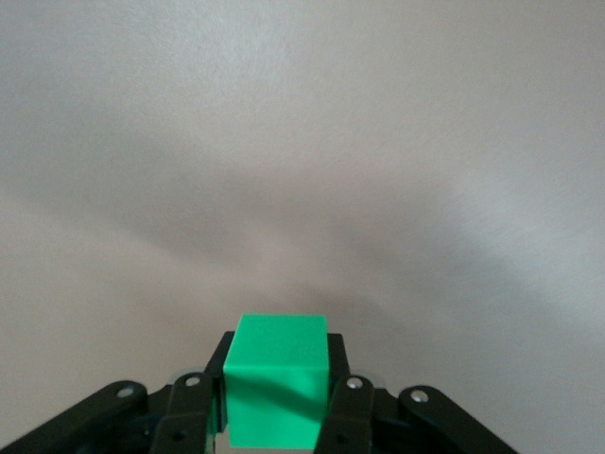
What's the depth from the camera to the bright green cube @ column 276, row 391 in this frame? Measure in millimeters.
roughly 117 millimetres
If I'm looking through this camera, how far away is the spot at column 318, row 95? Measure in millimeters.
roughly 210 millimetres
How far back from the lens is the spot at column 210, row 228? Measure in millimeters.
roughly 234 millimetres
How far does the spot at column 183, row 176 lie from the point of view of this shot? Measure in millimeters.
roughly 226 millimetres
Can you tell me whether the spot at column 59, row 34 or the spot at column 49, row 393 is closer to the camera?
the spot at column 59, row 34
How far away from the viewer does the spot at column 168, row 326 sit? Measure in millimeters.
roughly 253 millimetres
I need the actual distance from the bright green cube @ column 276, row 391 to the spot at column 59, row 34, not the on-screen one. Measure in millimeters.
roughly 228 millimetres
